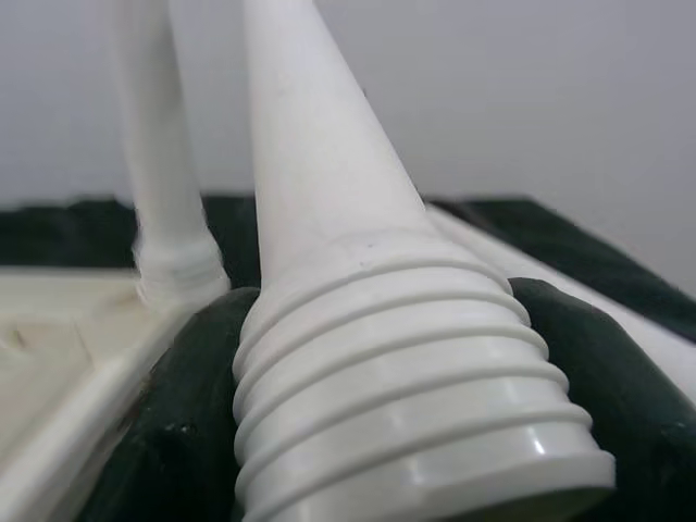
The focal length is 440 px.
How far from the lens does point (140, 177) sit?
234mm

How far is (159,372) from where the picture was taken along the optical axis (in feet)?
0.207

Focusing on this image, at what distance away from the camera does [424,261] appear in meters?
0.062

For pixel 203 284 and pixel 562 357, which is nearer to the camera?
pixel 562 357

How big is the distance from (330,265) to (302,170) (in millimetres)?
32

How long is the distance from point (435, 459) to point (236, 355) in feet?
0.103

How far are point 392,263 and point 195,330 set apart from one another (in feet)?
0.110

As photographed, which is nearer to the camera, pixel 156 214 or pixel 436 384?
pixel 436 384

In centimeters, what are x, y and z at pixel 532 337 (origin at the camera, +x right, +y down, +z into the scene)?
(2.6, 1.2, 6.3)

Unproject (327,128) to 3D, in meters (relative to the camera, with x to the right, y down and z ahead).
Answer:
(-0.005, -0.027, 0.096)

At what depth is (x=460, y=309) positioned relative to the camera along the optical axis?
0.060 meters

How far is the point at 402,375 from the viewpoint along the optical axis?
0.057 meters

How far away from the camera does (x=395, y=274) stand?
2.40 inches

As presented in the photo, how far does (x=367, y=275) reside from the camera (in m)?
0.061

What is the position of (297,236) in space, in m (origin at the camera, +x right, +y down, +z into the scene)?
(-0.009, -0.003, 0.077)

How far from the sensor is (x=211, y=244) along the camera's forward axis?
0.910 feet

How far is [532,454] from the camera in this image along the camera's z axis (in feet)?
0.181

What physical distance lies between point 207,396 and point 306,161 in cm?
4.9

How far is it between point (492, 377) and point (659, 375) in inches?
0.95

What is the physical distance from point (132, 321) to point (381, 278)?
0.245 meters

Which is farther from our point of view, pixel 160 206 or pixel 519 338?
pixel 160 206
